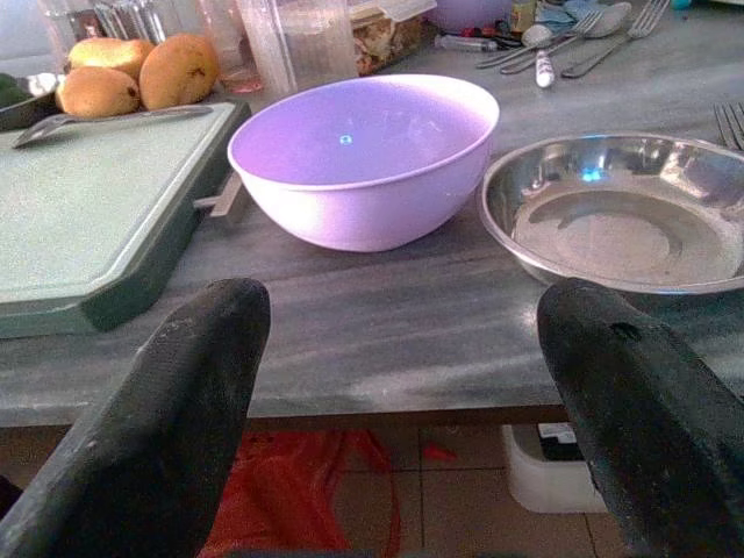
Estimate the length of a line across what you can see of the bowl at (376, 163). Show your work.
Actual span ≈ 11.5 cm
Edges: (243, 181), (491, 148)
Span in the image = √((491 − 243)² + (181 − 148)²) = 250 px
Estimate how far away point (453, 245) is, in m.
0.253
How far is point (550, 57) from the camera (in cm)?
47.2
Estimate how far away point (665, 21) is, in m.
0.505
